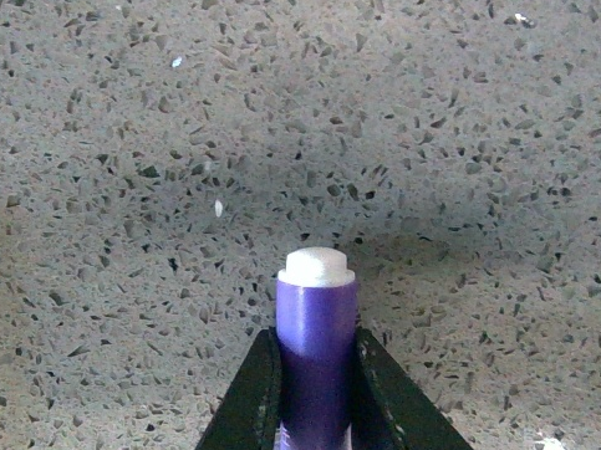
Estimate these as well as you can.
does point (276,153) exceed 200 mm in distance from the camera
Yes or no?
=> No
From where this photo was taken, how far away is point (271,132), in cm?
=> Looks like 9.9 cm.
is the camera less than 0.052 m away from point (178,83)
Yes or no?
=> No
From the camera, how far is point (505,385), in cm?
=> Around 10.6 cm.
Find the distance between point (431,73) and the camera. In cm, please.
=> It's 9.9 cm away.
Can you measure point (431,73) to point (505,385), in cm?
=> Straight line: 6.6 cm.
